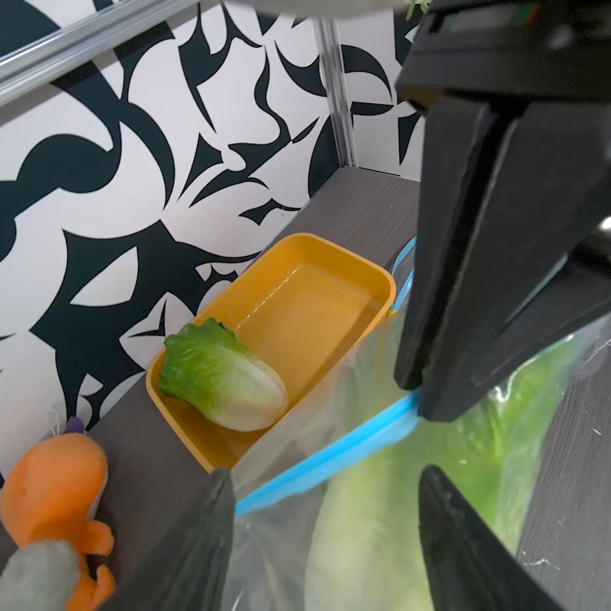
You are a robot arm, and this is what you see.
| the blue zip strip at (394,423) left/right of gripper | Right. |
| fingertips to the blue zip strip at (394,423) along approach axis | 2 cm. |
